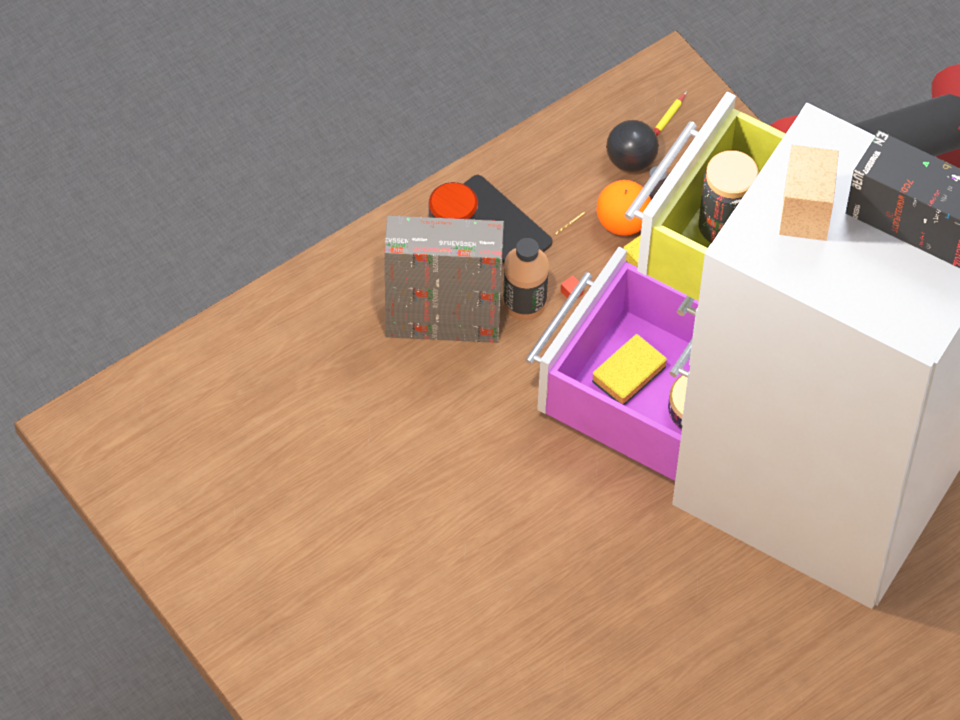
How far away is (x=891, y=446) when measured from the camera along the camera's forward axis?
4.230 metres

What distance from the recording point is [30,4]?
617.6cm

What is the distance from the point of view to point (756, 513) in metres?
4.536

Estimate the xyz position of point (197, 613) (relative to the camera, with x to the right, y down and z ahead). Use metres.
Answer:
(-0.363, 0.326, 4.546)

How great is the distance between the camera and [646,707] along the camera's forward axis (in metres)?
4.487

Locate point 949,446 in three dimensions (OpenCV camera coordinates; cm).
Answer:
(59.4, 11.0, 447.8)

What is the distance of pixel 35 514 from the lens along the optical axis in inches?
222.45

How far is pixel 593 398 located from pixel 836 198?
0.557m

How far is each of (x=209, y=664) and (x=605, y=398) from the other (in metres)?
0.614

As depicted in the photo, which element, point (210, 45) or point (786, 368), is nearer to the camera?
point (786, 368)

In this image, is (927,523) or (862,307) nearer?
(862,307)

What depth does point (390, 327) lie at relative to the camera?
15.564 ft

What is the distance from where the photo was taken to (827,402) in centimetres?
423.2

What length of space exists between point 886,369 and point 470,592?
73.0 centimetres

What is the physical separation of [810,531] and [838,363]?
1.332ft

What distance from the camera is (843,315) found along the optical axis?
4082 millimetres

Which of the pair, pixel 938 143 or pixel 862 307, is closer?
pixel 862 307
